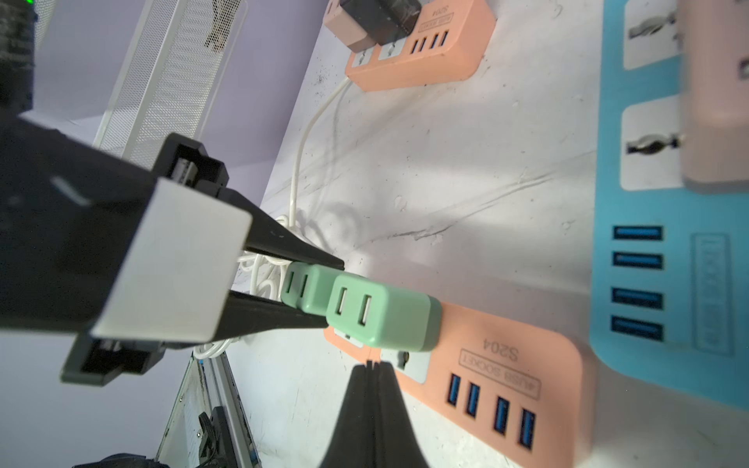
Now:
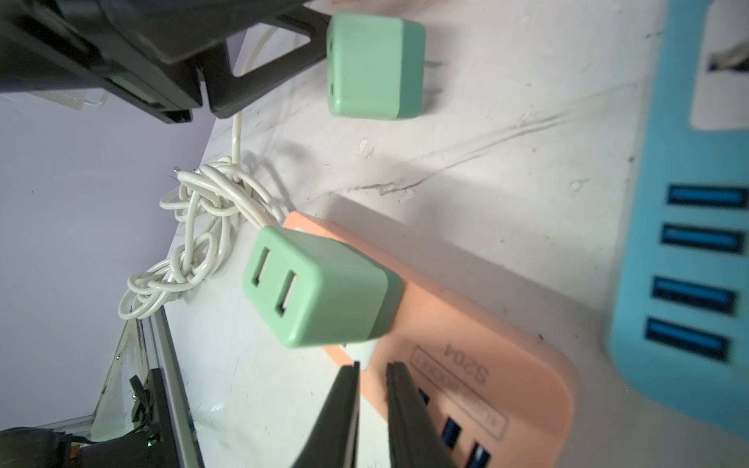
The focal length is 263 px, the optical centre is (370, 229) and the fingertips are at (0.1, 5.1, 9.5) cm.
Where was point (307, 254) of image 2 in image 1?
[374, 281]
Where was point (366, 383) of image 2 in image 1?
[421, 388]
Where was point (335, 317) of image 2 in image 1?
[399, 326]
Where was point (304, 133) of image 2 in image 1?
[347, 193]
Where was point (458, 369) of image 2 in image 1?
[496, 355]
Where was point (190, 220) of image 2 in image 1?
[255, 269]
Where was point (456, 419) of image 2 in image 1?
[504, 396]
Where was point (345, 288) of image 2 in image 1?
[404, 305]
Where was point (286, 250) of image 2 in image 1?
[360, 282]
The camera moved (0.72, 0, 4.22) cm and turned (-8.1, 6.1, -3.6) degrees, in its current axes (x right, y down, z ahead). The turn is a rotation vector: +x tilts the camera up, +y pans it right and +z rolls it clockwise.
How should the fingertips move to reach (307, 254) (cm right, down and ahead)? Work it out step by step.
Match in image 1: (374, 281)
Lens distortion: small
Corrected for the turn = (374, 281) rotated by (8.1, -6.1, 3.6) degrees = (344, 243)
Parallax in x = 344 - 307 = 37 px
Pixels from centre = 344 - 370 = -26 px
Depth = (focal length * move right - pixels from centre * move ahead) / parallax = (263 * 0.72 - (-26) * 4.22) / 37 = (189.36 - (-109.72)) / 37 = 299.08 / 37 = 8.1 cm
Right of the camera = (x - centre x) * depth / focal length = (307 - 370) * 8.1 / 263 = -1.9 cm
Down from the camera = (y - centre y) * depth / focal length = (254 - 229) * 8.1 / 263 = 0.8 cm
Offset = (right, down, depth) - fingertips = (-1.9, 0.8, 8.1) - (0.1, 5.1, 9.5) = (-2.0, -4.3, -1.4) cm
Would the fingertips close on that exact spot? no
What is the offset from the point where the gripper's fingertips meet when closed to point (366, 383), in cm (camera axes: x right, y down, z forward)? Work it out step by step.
Match in image 1: (421, 388)
Lens distortion: small
Corrected for the turn = (421, 388) rotated by (8.1, -6.1, 3.6) degrees = (382, 341)
Parallax in y = 341 - 383 = -42 px
Pixels from centre = 341 - 229 = 112 px
Depth = (focal length * move down - pixels from centre * move ahead) / parallax = (263 * 0 - 112 * 4.22) / (-42) = (0 - 472.64) / (-42) = -472.64 / (-42) = 11.3 cm
Right of the camera ≈ -0.2 cm
Down from the camera ≈ 6.2 cm
Offset = (right, down, depth) - fingertips = (-0.2, 6.2, 11.3) - (0.1, 5.1, 9.5) = (-0.3, 1.1, 1.8) cm
Would the fingertips close on that exact spot? maybe
